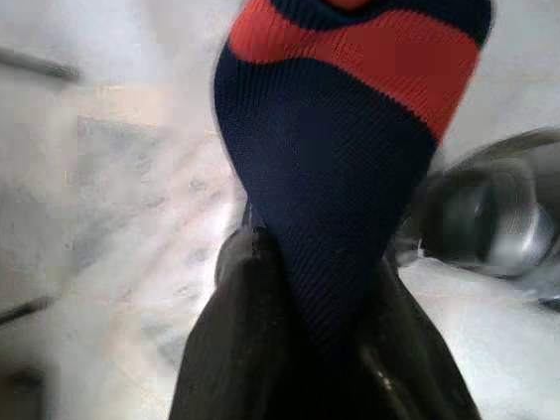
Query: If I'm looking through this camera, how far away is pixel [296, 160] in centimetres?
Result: 7.0 cm
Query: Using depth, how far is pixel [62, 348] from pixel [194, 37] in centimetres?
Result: 65.8 cm
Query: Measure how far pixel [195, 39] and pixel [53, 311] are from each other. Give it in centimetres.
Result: 59.3 cm
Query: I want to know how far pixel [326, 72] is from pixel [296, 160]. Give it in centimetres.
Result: 1.6 cm
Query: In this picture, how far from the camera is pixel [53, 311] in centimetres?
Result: 78.8 cm
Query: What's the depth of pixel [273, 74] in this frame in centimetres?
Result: 7.5 cm
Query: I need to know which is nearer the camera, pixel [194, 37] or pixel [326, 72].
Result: Pixel [326, 72]
